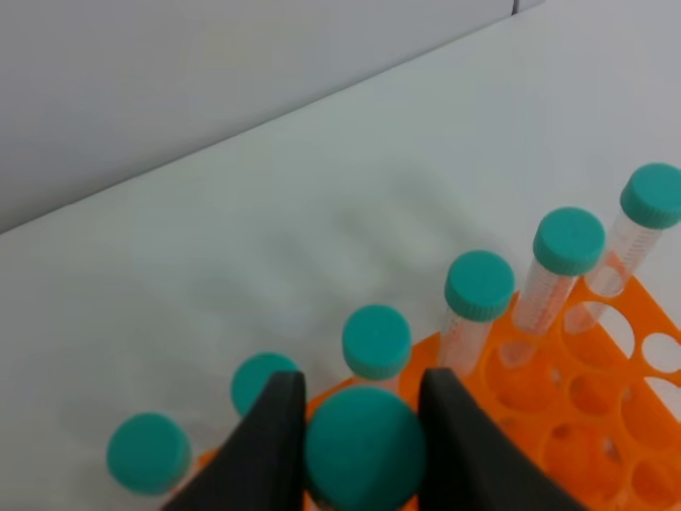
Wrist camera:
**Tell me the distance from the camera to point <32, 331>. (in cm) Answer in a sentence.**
In this image, the depth of point <32, 331> is roughly 32.8 cm.

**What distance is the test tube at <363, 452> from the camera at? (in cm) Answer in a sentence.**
The test tube at <363, 452> lies at roughly 10.1 cm from the camera.

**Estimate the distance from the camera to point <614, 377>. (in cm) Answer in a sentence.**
From the lens, point <614, 377> is about 25.9 cm away.

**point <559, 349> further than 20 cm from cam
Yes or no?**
Yes.

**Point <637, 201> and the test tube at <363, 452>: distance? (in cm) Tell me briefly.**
Straight-line distance, point <637, 201> to the test tube at <363, 452>: 15.8 cm.

